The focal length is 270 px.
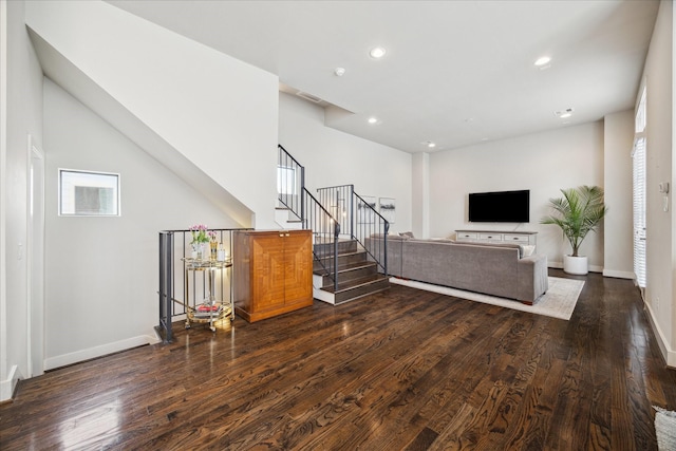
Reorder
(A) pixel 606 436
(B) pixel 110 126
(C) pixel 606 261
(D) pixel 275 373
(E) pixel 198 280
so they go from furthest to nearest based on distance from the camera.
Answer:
1. (C) pixel 606 261
2. (E) pixel 198 280
3. (B) pixel 110 126
4. (D) pixel 275 373
5. (A) pixel 606 436

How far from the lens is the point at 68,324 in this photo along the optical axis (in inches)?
126

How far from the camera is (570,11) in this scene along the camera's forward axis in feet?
9.56

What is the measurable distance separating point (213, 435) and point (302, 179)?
12.8 ft

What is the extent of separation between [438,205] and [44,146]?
9.08m

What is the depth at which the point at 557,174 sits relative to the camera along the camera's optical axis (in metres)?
6.97

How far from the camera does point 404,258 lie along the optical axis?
5562 mm

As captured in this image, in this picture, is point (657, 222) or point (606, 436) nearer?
point (606, 436)

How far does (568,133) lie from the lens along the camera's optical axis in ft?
22.2

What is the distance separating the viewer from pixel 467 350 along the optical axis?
106 inches

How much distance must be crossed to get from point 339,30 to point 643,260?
5.59 m

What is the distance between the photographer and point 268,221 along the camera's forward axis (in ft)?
13.1

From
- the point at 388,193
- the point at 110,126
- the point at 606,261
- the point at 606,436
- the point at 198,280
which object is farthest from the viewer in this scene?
the point at 388,193

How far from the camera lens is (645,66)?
12.3 ft

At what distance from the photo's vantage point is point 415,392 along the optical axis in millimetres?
2039

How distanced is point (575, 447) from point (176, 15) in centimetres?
484

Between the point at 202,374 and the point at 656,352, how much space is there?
4205 millimetres

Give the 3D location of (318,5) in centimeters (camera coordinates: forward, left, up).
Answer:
(282, 20, 226)

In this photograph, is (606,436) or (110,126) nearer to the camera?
(606,436)

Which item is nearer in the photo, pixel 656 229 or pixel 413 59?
pixel 656 229

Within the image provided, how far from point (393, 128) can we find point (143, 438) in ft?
22.5

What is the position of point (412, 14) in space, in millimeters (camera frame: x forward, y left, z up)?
(2939, -800, 2271)

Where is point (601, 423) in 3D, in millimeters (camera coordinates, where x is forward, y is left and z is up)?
(1722, -1659, -1244)
